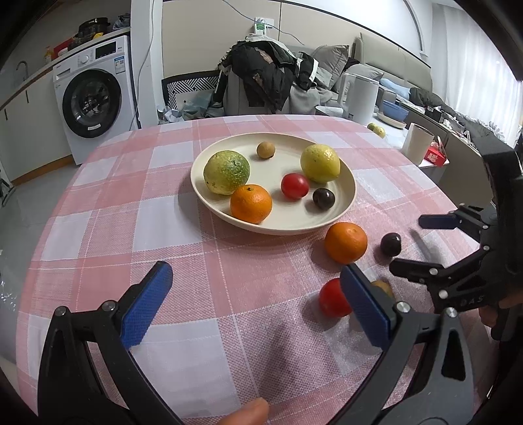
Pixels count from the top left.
**how far is it the dark plum seen at <324, 198> to the small brown fruit seen at <265, 149>
Use millimetres.**
116 mm

**Tell me: the loose tomato seen at <332, 299> or the red tomato seen at <294, 185>, which is nearer the camera?**
the loose tomato

**Width of the red tomato seen at <294, 185> please. Use millimetres.**
29 mm

**Please tell me the depth of the white kettle as seen from the camera. Use millimetres.**
680 mm

**I'd like to know which is nearer the camera: the cream plate or the white cup.**
the cream plate

